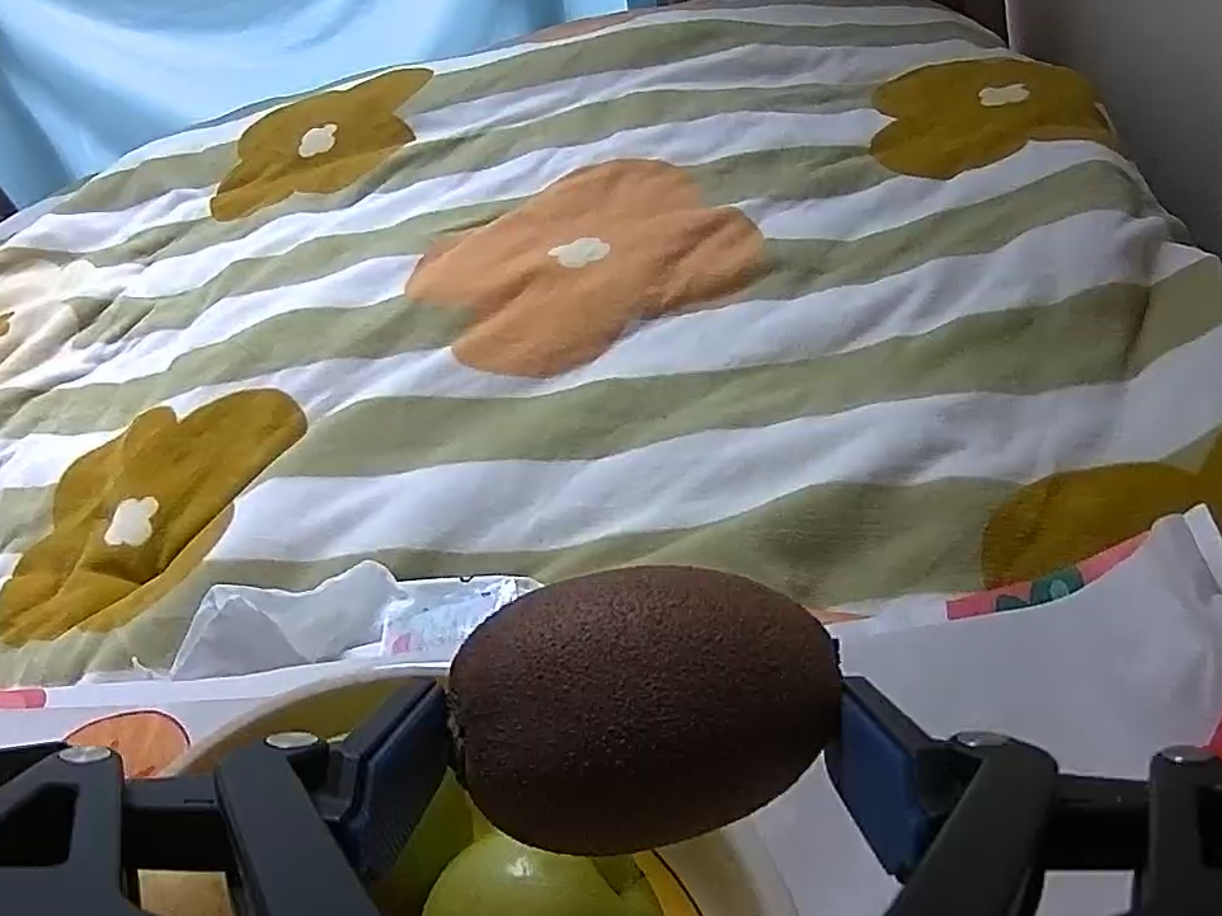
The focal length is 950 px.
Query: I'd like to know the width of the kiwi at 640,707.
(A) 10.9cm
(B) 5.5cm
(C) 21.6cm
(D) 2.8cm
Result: B
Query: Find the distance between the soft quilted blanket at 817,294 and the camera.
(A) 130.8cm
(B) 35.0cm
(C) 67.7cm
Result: C
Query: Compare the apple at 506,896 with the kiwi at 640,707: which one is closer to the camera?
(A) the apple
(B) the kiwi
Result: B
